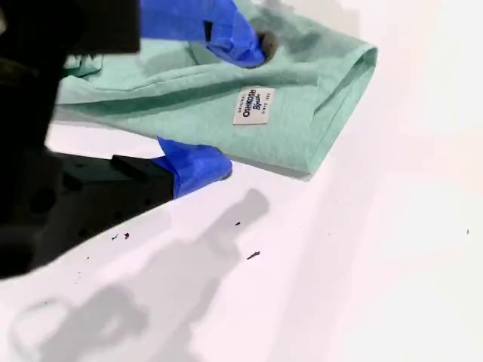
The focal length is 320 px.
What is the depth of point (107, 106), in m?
0.184
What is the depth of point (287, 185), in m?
0.166
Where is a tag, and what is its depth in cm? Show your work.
Position in the image: (253, 108)
Edge pixels: (237, 103), (269, 110)
Apparent size = √((269 - 237)² + (110 - 103)²) = 33 px
True size ≈ 1.8 cm
Distance = focal length · true size / apparent size = 320 · 1.8 / 33 = 17.5 cm
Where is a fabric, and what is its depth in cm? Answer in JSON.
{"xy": [317, 83], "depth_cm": 16.5}
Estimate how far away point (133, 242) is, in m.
0.166
